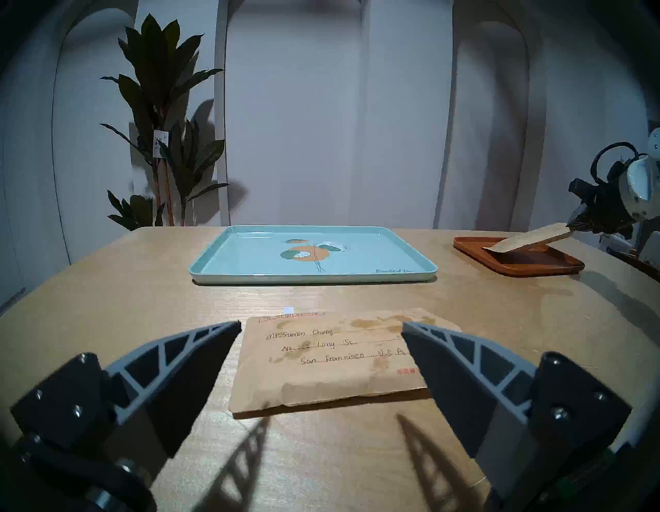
Give me the range from the camera to the orange-brown tray @ (535, 268). (in cm) Format: JSON
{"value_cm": 37.2}

If I'm looking through this camera, how far away is the mint-teal tray @ (249, 257) (cm)? Format: JSON
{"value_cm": 38.9}

Farther one, the point at (550, 213) or the blotchy tan envelope @ (332, 361)? Format: JSON
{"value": "point at (550, 213)"}

From the viewpoint of this shot, is the point at (365, 119) under 300 cm away? Format: JSON
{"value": true}

Can you measure the point at (495, 319) to the point at (365, 119) (cm)? Format: JSON
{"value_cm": 135.3}

Tell me the distance from the viewpoint to the point at (414, 277). (in cm) Format: JSON
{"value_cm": 33.6}

Judging from the image, how far is the mint-teal tray @ (249, 257) from the orange-brown tray @ (535, 268) (cm)? Format: JSON
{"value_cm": 46.7}

